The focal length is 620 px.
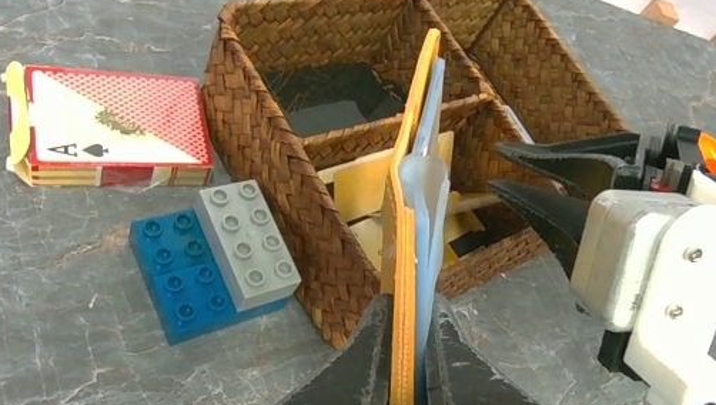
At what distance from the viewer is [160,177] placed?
35.4 centimetres

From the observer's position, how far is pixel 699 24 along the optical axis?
0.79 m

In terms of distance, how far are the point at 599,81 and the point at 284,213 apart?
0.41 m

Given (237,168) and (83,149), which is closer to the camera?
(83,149)

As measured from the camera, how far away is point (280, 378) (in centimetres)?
32.9

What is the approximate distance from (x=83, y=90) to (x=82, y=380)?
157mm

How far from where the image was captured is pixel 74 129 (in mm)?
340

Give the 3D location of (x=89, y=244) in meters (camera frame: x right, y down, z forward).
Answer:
(-0.137, 0.022, 0.330)

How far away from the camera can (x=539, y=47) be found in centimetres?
48.1

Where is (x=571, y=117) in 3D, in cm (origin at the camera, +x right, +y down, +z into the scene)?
(16.8, -6.7, 47.4)

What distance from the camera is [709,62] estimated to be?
2.426 ft

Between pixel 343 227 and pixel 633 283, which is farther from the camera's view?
pixel 343 227

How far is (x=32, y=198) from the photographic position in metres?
0.33

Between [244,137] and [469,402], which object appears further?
[244,137]

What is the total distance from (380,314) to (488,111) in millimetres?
298

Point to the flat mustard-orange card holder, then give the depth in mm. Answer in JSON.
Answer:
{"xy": [404, 188], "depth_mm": 135}

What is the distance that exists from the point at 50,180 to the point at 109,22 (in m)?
0.13

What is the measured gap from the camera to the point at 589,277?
196mm
